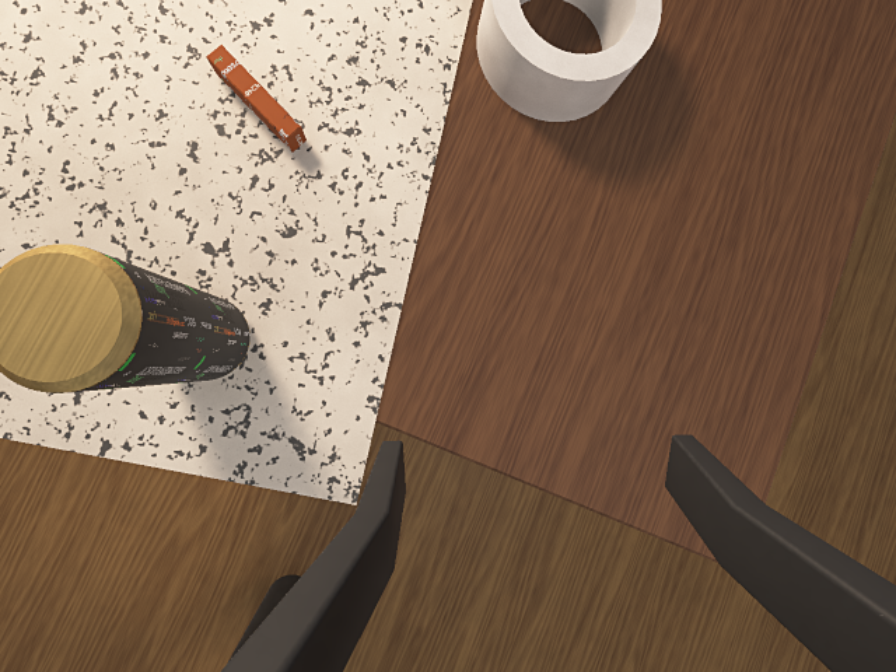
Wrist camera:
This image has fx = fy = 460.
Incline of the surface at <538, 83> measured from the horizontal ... 90 degrees
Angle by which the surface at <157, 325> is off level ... 90 degrees
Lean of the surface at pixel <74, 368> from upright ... 89 degrees
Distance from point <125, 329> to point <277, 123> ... 7 inches
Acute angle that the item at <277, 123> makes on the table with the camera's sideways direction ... 45 degrees
